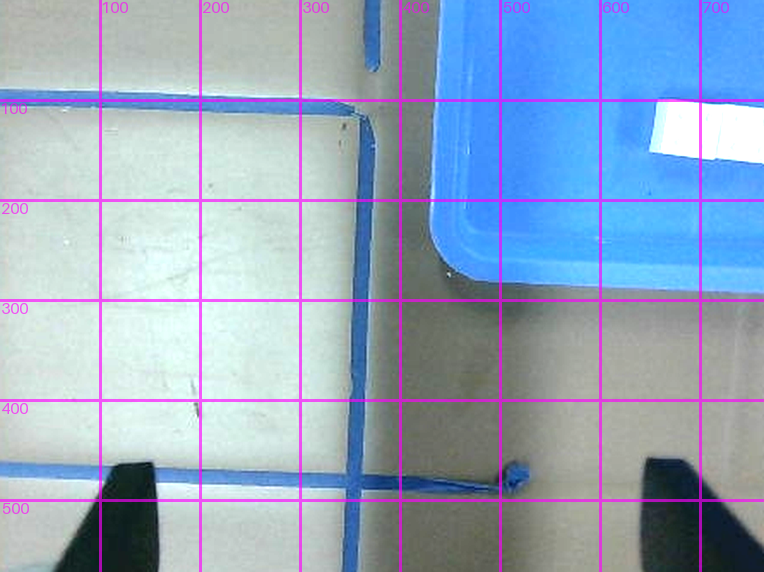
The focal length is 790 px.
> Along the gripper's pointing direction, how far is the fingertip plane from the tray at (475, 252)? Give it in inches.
12.1
